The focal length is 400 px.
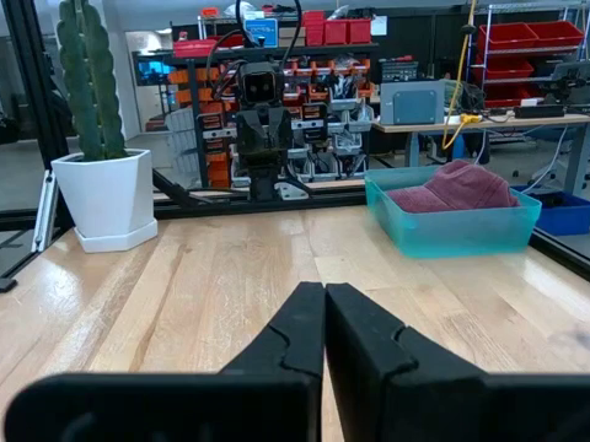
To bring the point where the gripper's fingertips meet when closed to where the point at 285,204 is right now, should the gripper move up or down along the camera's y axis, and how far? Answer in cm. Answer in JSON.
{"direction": "up", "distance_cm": 5.0}

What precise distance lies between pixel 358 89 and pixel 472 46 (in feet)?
5.589

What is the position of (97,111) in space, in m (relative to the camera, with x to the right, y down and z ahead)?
(-0.284, -0.158, 0.567)

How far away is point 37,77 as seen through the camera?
2.016 feet

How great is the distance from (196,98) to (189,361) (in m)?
2.457

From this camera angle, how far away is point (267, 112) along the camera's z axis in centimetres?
57.5

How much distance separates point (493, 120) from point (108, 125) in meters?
2.116

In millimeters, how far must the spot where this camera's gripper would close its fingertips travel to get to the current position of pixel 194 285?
411

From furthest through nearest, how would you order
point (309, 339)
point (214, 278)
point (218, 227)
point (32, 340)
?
point (218, 227) → point (214, 278) → point (32, 340) → point (309, 339)

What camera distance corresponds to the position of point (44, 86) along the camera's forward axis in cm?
62.0

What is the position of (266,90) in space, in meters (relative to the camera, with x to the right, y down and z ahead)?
(-0.042, -0.188, 0.576)

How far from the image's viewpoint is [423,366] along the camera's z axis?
0.061 m

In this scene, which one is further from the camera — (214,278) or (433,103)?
(433,103)

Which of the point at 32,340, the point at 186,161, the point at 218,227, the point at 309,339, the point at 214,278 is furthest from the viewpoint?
the point at 186,161

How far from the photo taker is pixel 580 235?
2.444 m

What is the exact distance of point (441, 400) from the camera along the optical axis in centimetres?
4.5

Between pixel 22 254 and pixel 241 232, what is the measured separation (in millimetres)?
344

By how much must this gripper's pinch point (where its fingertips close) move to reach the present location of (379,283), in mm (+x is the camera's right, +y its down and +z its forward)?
(92, 55, 373)

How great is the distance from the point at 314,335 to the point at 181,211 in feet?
2.278

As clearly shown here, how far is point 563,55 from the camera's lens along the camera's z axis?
325.2 centimetres

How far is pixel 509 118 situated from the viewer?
7.379 feet

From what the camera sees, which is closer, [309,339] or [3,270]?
[309,339]

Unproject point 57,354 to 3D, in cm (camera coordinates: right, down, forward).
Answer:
(-23.0, 12.9, 37.7)

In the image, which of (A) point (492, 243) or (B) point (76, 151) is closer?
(A) point (492, 243)

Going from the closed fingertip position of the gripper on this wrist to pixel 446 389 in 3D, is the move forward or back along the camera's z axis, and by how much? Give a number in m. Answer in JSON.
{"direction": "back", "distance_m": 0.065}

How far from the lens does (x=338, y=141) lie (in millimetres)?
2222

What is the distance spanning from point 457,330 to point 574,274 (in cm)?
20.1
